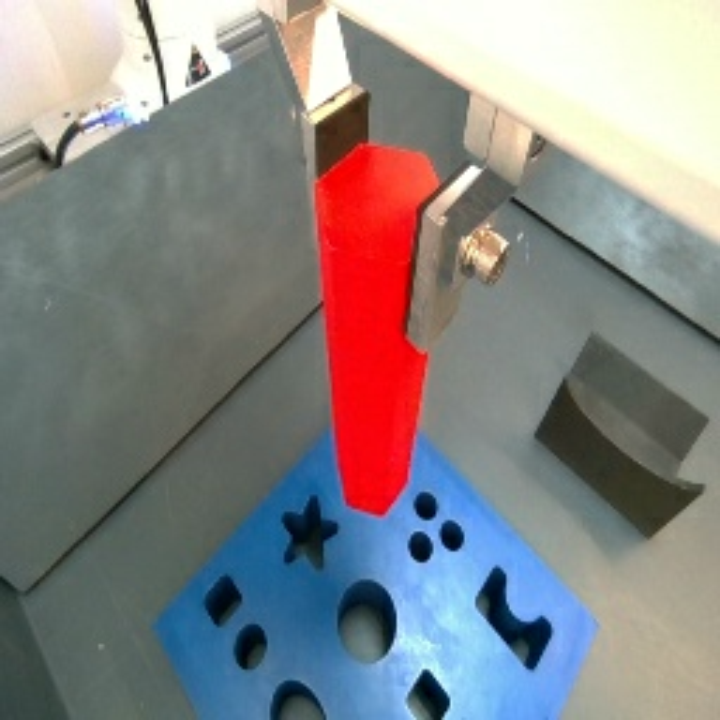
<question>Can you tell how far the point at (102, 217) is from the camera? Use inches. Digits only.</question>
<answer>14.7</answer>
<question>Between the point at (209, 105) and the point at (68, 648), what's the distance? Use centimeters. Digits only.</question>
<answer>37.3</answer>
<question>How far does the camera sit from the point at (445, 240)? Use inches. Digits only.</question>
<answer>4.5</answer>
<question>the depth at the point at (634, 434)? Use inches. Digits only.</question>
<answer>17.4</answer>
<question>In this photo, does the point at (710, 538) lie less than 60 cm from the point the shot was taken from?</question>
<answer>Yep</answer>
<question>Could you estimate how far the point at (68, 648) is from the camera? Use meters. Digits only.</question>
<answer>0.342</answer>
